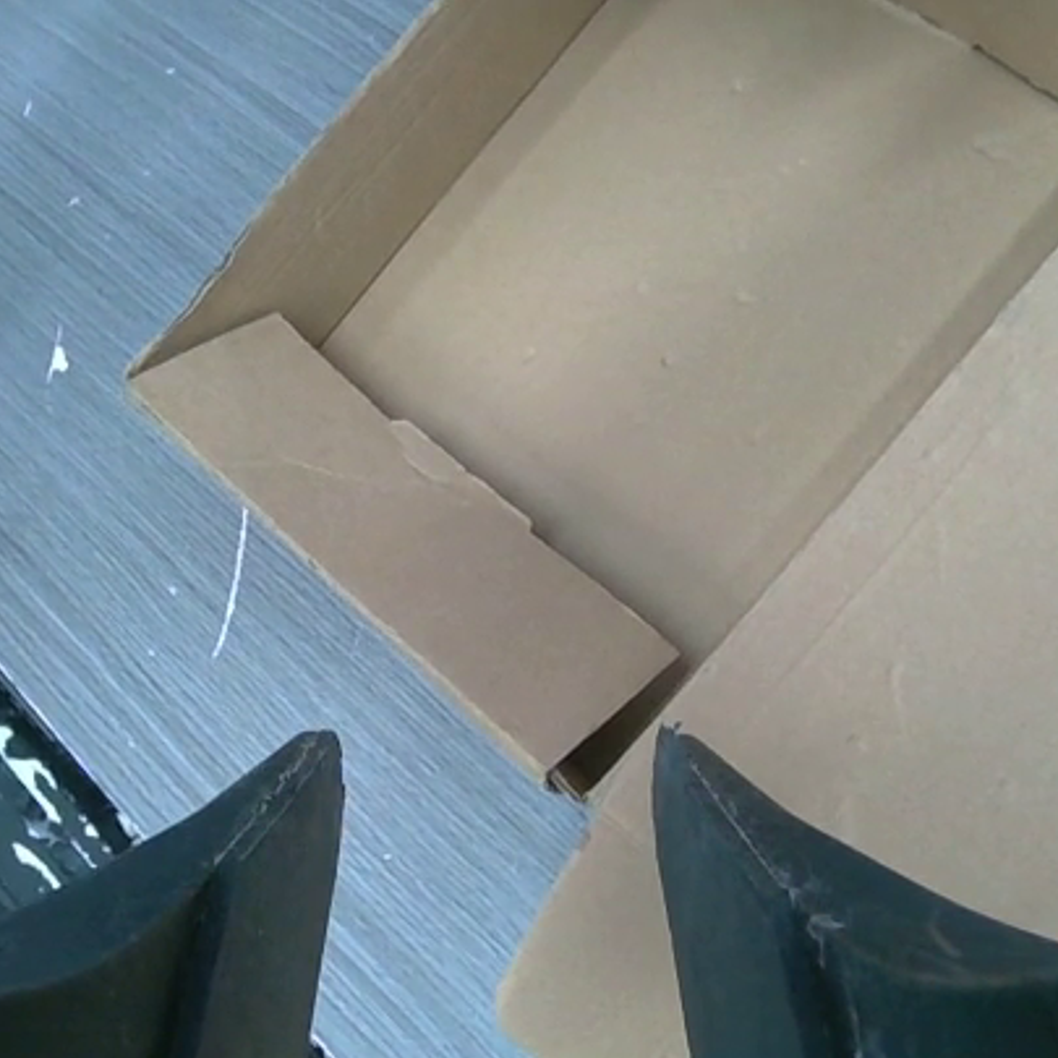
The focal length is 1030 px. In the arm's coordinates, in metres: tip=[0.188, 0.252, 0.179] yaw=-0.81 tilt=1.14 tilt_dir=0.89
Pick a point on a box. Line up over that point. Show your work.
Box: at (630, 259)
Going straight down, the gripper lands at: (613, 802)
Error right in the image ≈ 0.002 m
Error up in the image ≈ 0.180 m
Image right, in the arm's axes = (cos(yaw), sin(yaw)) = (cos(-0.81), sin(-0.81)) = (0.689, -0.724)
Image up, in the arm's axes = (-sin(yaw), cos(yaw)) = (0.724, 0.689)
Move = error right · image right + error up · image up = 0.002 · (0.689, -0.724) + 0.180 · (0.724, 0.689) = (0.132, 0.123) m
Target = tip + move = (0.188, 0.252) + (0.132, 0.123) = (0.320, 0.375) m
Length of the move = √(0.132² + 0.123²) = 0.180 m
Lined up before the move (within 0.02 m)? 0.180 ≥ 0.02, so no
